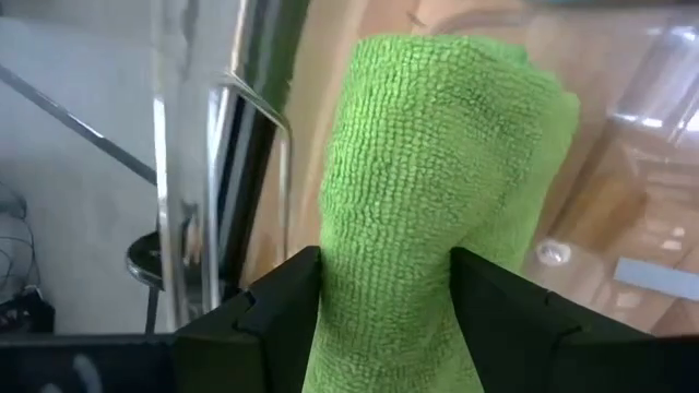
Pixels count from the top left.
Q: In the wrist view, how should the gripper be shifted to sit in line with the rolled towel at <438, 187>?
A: 0.5 inches to the right; 1.1 inches up.
